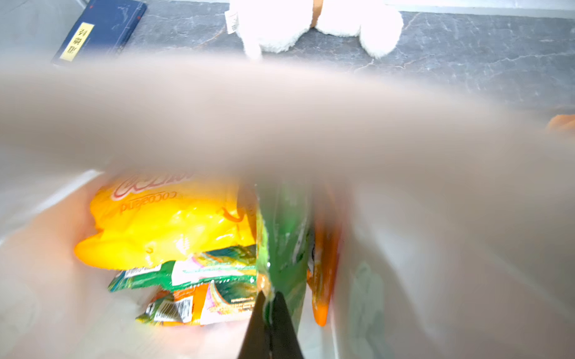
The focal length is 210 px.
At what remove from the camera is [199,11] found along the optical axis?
0.420 metres

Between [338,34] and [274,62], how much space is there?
0.365 feet

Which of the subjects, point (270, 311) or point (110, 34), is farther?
point (110, 34)

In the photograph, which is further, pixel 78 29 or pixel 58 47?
pixel 58 47

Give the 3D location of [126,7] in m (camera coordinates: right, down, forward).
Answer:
(-0.347, -0.347, 0.428)

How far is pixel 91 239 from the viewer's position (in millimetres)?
127

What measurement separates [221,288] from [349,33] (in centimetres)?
38.5

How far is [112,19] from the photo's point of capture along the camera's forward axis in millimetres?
421

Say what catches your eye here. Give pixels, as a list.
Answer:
- green packet (283, 221)

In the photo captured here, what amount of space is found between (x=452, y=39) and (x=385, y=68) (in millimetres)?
112

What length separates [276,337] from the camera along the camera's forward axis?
6.5 cm

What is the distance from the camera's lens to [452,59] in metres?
0.340

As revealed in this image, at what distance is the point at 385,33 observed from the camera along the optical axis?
0.989ft

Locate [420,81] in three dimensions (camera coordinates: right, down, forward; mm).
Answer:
(199, -139, 333)

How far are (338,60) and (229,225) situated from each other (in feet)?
1.086

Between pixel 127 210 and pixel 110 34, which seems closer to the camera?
pixel 127 210

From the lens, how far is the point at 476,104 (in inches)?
12.42

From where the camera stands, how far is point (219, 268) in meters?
0.157
